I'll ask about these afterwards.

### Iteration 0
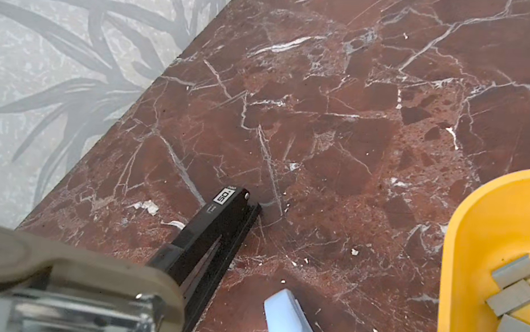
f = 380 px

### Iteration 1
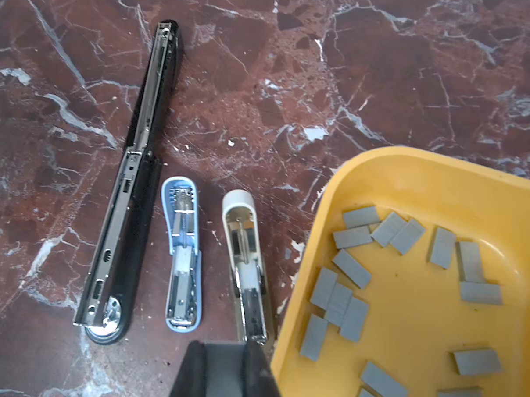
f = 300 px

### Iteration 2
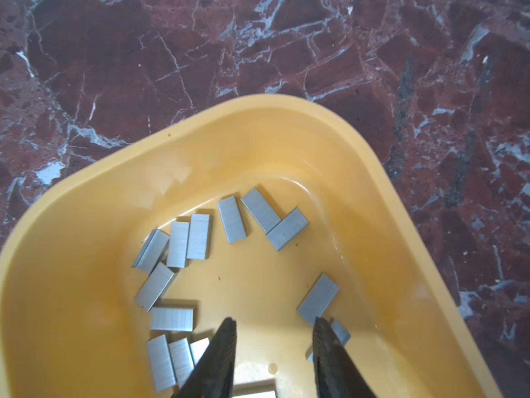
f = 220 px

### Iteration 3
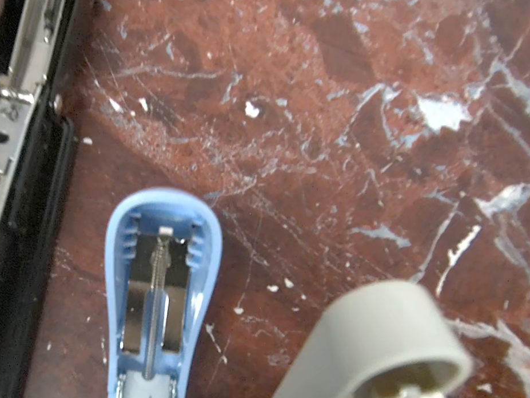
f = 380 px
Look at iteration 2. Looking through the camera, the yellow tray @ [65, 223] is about 4.1 inches away.
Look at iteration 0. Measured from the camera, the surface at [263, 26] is 25.1 inches away.
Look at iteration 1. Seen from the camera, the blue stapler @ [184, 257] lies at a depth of 9.1 inches.
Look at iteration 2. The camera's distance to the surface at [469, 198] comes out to 5.6 inches.
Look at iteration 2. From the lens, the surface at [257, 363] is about 5.3 inches away.
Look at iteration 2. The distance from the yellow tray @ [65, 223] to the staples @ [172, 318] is 3.0 inches.
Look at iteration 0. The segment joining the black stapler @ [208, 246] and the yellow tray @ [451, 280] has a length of 8.3 inches.
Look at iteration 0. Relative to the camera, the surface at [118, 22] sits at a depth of 27.3 inches.
